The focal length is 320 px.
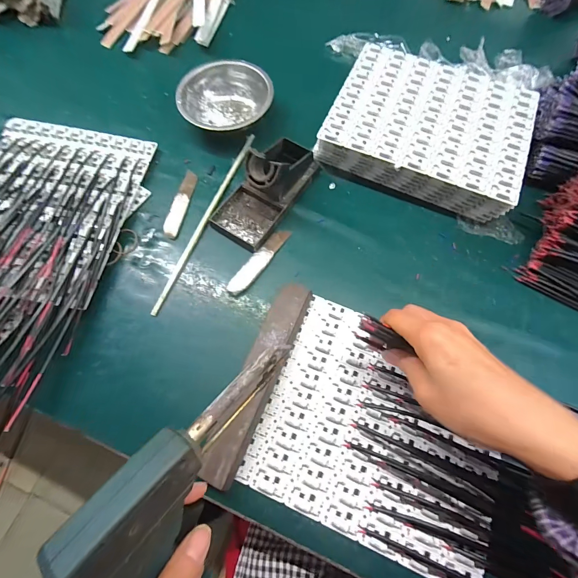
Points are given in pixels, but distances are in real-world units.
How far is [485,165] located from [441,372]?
0.945ft

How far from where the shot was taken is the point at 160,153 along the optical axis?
43.6cm

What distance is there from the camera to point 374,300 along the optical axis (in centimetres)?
36.6

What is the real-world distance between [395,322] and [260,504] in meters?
0.205

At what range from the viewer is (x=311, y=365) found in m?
0.327

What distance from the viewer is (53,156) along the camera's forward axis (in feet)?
1.317

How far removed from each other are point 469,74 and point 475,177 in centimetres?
16.9

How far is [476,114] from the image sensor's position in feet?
1.315

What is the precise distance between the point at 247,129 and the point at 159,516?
0.437 meters

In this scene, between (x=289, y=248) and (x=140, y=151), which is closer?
(x=289, y=248)

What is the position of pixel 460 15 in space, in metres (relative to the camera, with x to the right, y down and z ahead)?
(0.309, -0.492, 0.569)

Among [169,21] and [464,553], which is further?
[169,21]

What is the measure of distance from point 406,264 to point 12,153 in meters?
0.511

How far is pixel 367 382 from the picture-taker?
0.324 m

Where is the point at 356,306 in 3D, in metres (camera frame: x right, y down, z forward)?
(0.078, 0.020, 0.364)

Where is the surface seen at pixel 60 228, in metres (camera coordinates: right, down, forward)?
(-0.259, -0.069, 0.359)

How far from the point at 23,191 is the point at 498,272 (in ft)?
1.880

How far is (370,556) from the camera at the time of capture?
0.271 meters

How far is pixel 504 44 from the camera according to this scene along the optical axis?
23.01 inches

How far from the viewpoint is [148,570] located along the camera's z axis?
0.602 ft

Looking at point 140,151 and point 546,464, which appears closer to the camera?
point 546,464

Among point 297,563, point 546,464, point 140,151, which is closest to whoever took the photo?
point 546,464

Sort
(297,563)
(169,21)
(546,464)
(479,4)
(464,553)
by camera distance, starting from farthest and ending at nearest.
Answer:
(479,4) → (169,21) → (297,563) → (464,553) → (546,464)
